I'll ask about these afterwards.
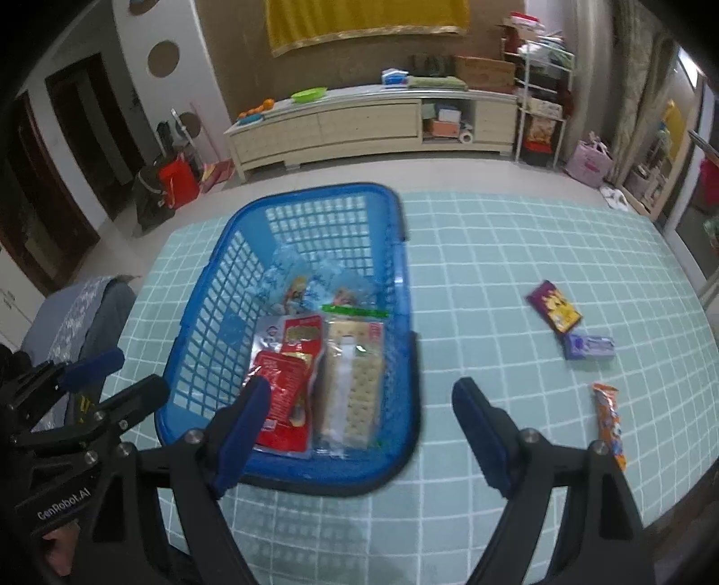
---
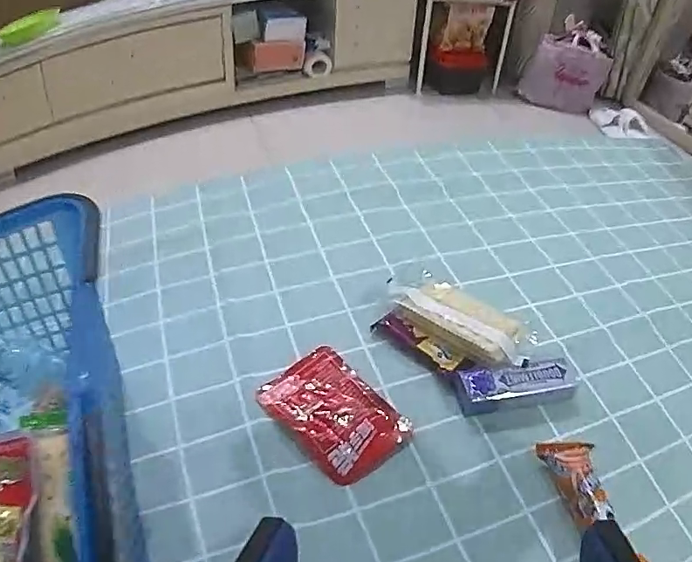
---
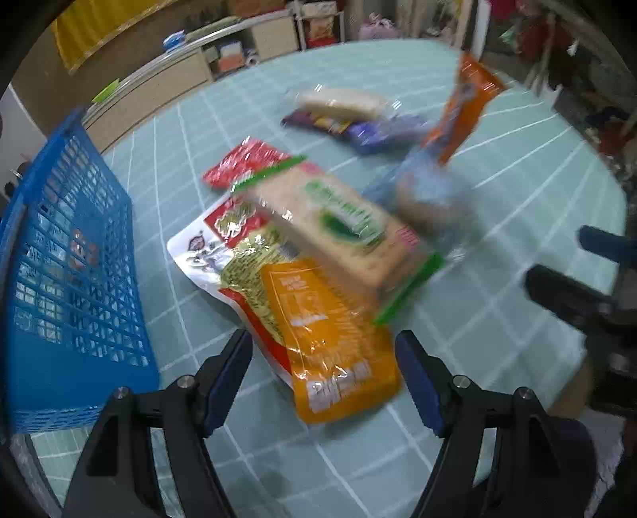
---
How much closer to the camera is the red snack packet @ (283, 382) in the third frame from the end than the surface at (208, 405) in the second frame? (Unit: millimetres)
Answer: 71 millimetres
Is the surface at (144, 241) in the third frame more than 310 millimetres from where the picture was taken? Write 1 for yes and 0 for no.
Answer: 0
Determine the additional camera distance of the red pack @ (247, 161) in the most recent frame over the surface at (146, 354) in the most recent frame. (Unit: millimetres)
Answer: around 55 millimetres
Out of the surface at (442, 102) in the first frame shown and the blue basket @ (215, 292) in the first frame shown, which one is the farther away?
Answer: the surface at (442, 102) in the first frame shown
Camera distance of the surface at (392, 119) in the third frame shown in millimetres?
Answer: around 175 millimetres
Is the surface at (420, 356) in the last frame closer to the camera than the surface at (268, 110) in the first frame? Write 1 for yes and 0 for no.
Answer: 1
